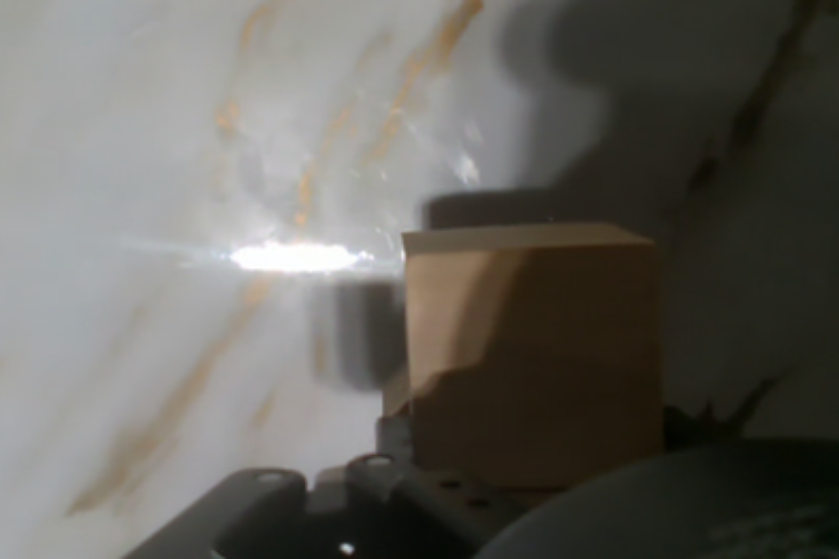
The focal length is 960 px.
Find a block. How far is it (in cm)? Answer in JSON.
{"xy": [526, 397], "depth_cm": 19.2}
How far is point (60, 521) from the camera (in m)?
0.30
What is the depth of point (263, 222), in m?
0.29
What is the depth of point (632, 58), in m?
0.28
